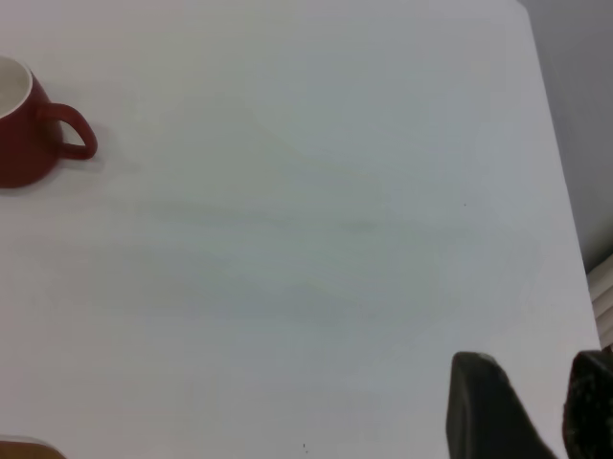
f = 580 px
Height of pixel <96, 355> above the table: 0.0 centimeters
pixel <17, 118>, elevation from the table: 8.9 centimeters
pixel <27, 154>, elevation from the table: 4.7 centimeters
